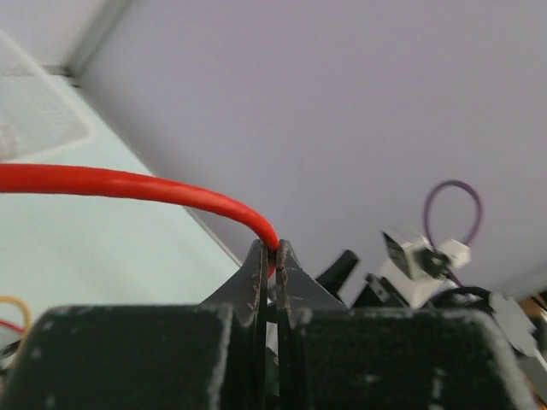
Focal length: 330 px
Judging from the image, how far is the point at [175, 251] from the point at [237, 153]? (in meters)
0.263 m
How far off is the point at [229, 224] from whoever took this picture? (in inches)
33.1 in
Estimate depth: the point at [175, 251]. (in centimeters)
66.9 cm
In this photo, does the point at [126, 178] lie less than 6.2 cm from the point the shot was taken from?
no
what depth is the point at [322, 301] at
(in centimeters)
8.2 cm
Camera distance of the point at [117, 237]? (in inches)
22.9 in
